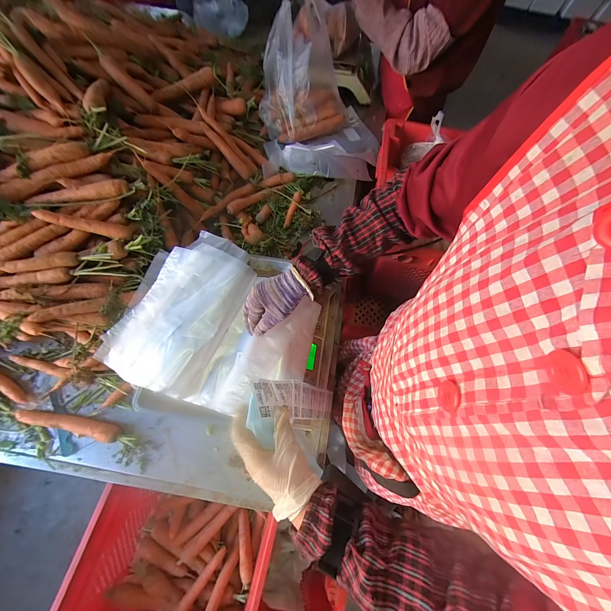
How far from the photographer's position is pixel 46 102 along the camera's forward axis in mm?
635

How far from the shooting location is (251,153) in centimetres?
76.8

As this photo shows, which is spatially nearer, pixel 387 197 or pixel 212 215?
pixel 387 197

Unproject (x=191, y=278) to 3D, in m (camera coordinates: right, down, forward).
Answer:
(-0.223, -0.053, 0.513)

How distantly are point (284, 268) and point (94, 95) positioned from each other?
61.7 centimetres

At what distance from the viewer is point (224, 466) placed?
516 millimetres

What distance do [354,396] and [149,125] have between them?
2.949 ft

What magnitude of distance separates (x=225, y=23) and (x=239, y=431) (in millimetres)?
1568

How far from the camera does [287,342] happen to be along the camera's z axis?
19.17 inches

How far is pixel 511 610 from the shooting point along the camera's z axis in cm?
23.0

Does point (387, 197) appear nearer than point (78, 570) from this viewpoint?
Yes

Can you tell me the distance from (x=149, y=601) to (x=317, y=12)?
1.69 metres

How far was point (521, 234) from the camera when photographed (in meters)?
0.19

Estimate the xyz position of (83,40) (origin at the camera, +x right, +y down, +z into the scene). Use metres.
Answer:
(-0.591, -0.704, 0.692)

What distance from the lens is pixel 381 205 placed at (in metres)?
0.40

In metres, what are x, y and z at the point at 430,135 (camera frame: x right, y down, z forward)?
(0.347, -0.471, 0.721)

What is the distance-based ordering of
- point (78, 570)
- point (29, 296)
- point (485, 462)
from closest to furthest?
point (485, 462) < point (29, 296) < point (78, 570)

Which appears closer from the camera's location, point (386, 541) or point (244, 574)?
point (386, 541)

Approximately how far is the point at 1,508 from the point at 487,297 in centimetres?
193.0

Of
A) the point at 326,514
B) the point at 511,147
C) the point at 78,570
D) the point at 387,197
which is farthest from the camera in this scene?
the point at 78,570

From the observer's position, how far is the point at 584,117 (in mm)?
167

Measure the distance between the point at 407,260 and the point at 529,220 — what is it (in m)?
0.43

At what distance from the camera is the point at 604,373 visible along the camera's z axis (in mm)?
130
